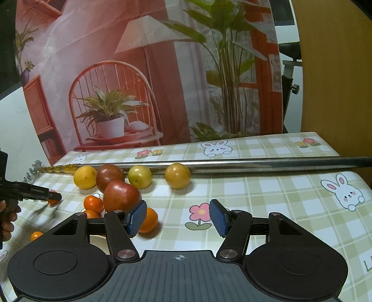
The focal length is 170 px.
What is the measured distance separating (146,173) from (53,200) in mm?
239

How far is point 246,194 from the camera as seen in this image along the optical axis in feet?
0.897

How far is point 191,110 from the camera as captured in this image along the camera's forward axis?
64.0 cm

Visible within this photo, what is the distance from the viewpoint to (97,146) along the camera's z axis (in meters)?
0.761

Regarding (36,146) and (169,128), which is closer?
(169,128)

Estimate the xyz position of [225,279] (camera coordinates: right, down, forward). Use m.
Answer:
(0.015, 0.037, 0.045)

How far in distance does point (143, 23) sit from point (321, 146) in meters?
0.691

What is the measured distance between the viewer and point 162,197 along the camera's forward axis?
0.310 m

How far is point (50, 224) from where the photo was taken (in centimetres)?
27.8

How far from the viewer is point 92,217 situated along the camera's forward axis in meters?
0.253

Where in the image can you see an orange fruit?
[148,220]

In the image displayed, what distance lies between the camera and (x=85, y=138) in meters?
0.750

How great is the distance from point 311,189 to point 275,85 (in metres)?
0.470

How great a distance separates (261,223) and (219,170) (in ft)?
0.798

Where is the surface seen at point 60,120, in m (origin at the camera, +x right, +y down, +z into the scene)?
(-0.586, -0.209, 0.698)

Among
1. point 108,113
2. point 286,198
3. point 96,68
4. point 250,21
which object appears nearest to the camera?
point 286,198

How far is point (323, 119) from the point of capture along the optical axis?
1.196 ft

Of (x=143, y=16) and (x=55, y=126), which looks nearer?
(x=143, y=16)
